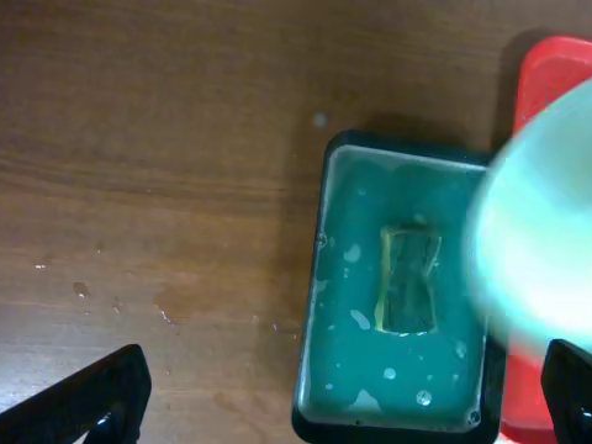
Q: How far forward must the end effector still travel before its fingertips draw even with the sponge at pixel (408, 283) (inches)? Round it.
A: 9
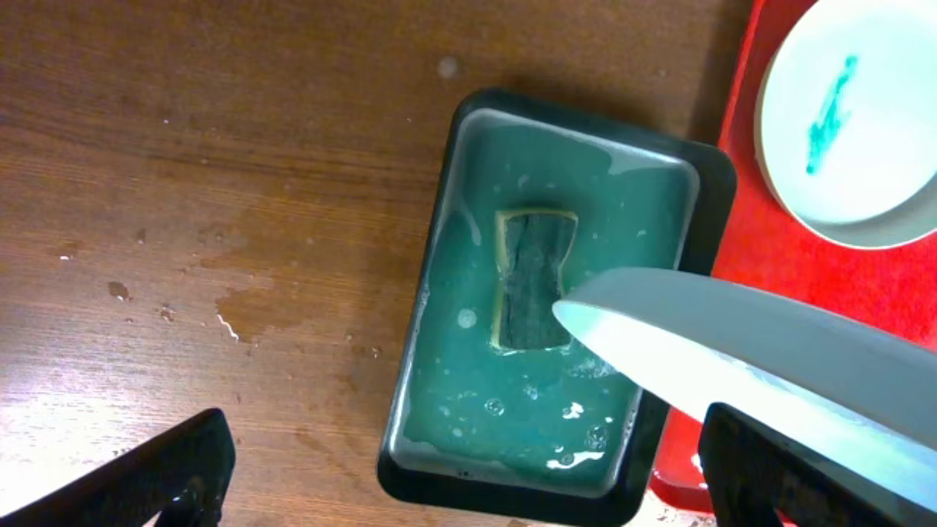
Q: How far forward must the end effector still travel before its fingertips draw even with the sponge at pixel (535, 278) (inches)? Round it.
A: 8
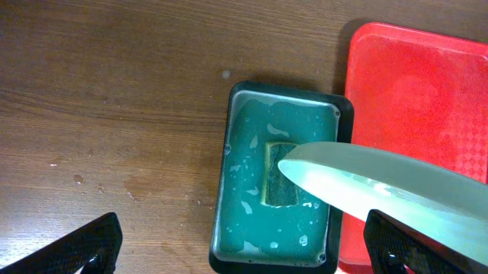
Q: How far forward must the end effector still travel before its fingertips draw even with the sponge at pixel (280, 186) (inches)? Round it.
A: 9
